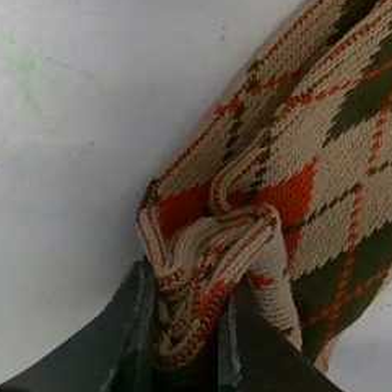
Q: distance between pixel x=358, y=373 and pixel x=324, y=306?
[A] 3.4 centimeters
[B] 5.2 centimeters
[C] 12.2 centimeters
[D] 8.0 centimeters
B
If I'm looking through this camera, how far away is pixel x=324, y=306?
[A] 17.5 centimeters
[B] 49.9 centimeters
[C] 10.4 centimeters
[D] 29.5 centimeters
A
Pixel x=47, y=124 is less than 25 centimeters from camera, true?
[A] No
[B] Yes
B
